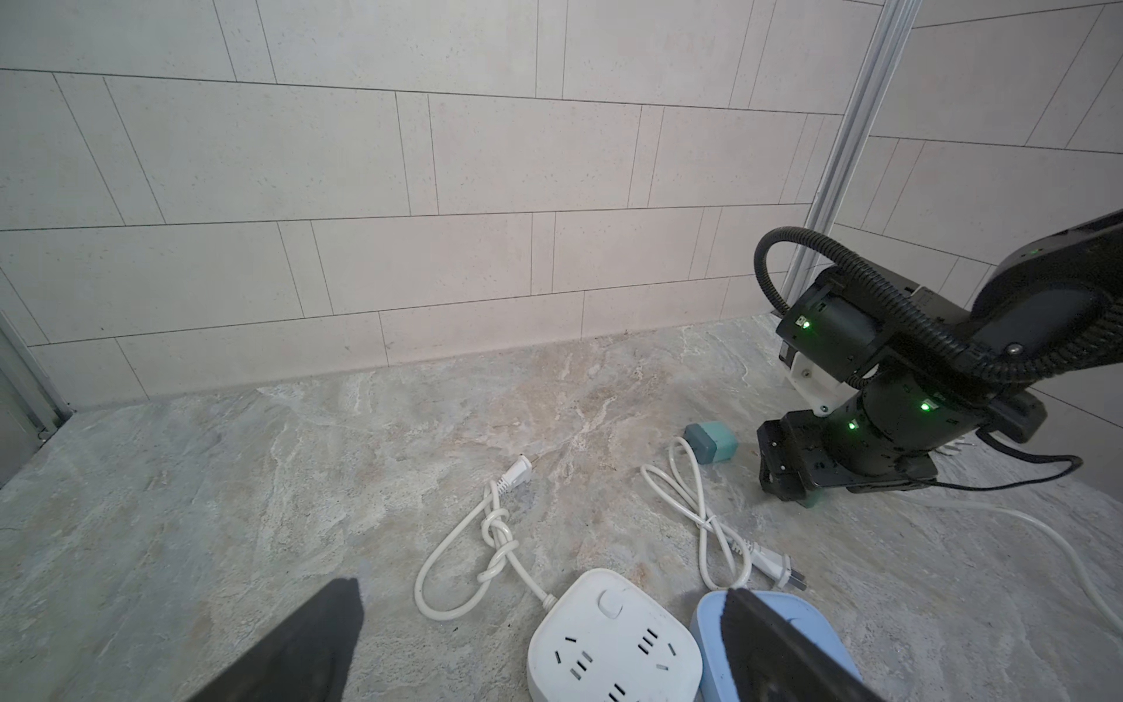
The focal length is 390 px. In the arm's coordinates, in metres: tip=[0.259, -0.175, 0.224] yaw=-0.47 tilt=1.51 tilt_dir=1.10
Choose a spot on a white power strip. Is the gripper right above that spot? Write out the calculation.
White power strip: pixel (614, 649)
Spot straight below the gripper: below the image
Error right in the image ≈ 0.059 m
Error up in the image ≈ 0.083 m
Image right, in the arm's axes = (cos(yaw), sin(yaw)) = (cos(-0.47), sin(-0.47)) = (0.892, -0.453)
Image up, in the arm's axes = (-sin(yaw), cos(yaw)) = (0.453, 0.892)
Move = error right × image right + error up × image up = 0.059 × (0.892, -0.453) + 0.083 × (0.453, 0.892) = (0.090, 0.047) m
New position = tip + move = (0.259, -0.175) + (0.090, 0.047) = (0.349, -0.128) m
Distance to move = √(0.090² + 0.047²) = 0.102 m
Lined up (within 0.02 m)? 0.102 ≥ 0.02, so no
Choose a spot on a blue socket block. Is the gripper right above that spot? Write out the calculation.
Blue socket block: pixel (711, 440)
Spot straight below the gripper: below the image
Error right in the image ≈ 0.203 m
Error up in the image ≈ 0.287 m
Image right, in the arm's axes = (cos(yaw), sin(yaw)) = (cos(-0.47), sin(-0.47)) = (0.892, -0.453)
Image up, in the arm's axes = (-sin(yaw), cos(yaw)) = (0.453, 0.892)
Move = error right × image right + error up × image up = 0.203 × (0.892, -0.453) + 0.287 × (0.453, 0.892) = (0.311, 0.164) m
New position = tip + move = (0.259, -0.175) + (0.311, 0.164) = (0.570, -0.011) m
Distance to move = √(0.311² + 0.164²) = 0.352 m
Lined up (within 0.02 m)? 0.352 ≥ 0.02, so no
